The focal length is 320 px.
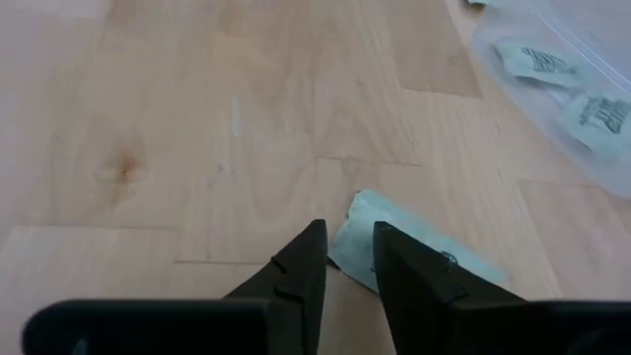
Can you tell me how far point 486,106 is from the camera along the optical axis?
6.56 inches

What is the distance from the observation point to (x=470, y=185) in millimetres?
137

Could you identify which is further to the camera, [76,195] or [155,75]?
[155,75]

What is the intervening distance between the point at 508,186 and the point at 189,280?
0.136m

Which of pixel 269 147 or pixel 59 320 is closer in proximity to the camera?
pixel 59 320

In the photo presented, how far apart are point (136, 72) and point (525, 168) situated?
6.85 inches

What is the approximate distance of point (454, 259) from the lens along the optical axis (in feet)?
0.383

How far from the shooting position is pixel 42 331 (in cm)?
3.5

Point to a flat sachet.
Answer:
(421, 229)

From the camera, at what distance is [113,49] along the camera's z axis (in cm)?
12.5

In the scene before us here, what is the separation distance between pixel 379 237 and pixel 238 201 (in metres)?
0.046

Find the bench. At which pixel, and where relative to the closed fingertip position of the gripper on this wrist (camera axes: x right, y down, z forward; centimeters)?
(197,117), offset (-5.5, -4.1, 0.7)

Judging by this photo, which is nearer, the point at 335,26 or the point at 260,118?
the point at 260,118

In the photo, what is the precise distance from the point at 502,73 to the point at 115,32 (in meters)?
0.193

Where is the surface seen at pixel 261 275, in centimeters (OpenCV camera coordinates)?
(-1.2, 2.0, 6.7)

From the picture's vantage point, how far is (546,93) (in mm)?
175

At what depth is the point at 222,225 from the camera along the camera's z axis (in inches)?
3.89

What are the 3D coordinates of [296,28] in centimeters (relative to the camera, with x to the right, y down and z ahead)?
(-1.1, -7.6, 15.9)

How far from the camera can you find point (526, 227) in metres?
0.135
